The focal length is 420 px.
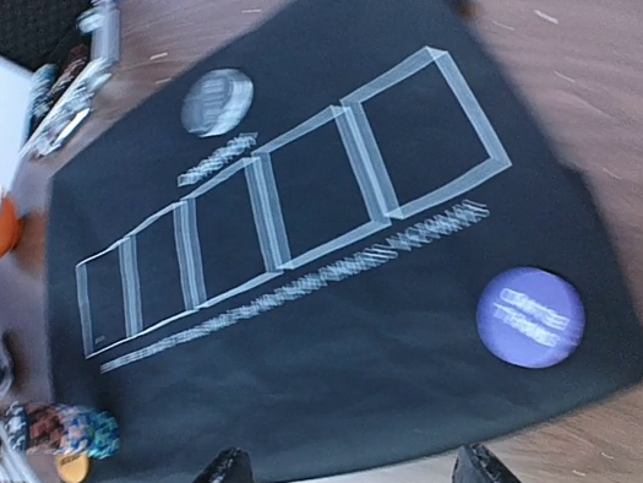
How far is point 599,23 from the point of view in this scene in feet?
0.681

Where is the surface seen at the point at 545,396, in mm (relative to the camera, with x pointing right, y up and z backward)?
(105, -73, -166)

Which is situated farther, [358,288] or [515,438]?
[358,288]

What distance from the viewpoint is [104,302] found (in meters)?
0.350

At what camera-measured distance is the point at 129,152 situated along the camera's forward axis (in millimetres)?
389

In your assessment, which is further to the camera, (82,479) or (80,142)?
(80,142)

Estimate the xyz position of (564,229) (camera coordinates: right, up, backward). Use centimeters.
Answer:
(12.1, 0.6, -18.3)

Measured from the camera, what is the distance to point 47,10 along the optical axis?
1.701 ft

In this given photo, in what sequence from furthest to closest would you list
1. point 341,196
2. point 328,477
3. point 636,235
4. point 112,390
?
point 112,390 → point 341,196 → point 328,477 → point 636,235

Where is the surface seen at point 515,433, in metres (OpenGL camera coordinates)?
(0.095, -0.096, -0.176)

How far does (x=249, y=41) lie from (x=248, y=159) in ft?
0.411

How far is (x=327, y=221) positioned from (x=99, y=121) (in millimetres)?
380

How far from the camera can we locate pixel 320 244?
0.840 feet

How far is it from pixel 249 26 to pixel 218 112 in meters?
0.110

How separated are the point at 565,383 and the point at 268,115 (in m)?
0.267

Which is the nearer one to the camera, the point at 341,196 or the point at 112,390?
the point at 341,196

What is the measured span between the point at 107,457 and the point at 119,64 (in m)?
0.479

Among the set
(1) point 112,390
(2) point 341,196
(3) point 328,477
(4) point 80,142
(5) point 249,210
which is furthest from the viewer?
(4) point 80,142

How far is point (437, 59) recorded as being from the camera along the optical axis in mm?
244

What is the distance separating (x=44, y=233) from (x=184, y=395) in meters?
0.346

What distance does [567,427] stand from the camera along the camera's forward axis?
165mm

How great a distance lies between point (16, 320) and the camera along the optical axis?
45.8 cm

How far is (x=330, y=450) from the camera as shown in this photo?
0.700ft
